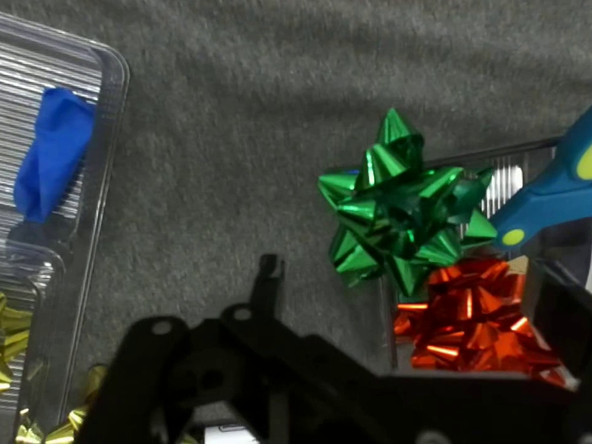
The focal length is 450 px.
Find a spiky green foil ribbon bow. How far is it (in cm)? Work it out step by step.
Location: (405, 205)
Edges: (339, 272), (449, 167)
Apparent span = sqrt((449 - 339)**2 + (272 - 167)**2) = 152 px
Actual span ~ 5.4 cm
Distance from the camera = focal length * actual span / apparent span = 450 * 5.4 / 152 = 16.0 cm
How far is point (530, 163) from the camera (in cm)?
23.8
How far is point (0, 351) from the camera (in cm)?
16.0
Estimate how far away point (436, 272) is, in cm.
19.5
